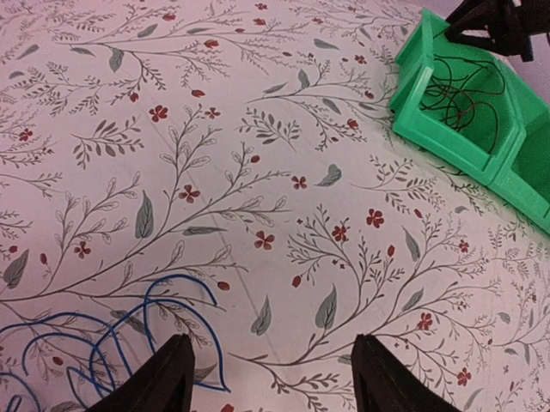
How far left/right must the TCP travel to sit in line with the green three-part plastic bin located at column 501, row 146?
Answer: 22.2 centimeters right
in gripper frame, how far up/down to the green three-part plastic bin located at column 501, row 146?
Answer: 4.1 centimeters up
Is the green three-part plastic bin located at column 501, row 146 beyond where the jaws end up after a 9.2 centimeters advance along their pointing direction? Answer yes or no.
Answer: Yes
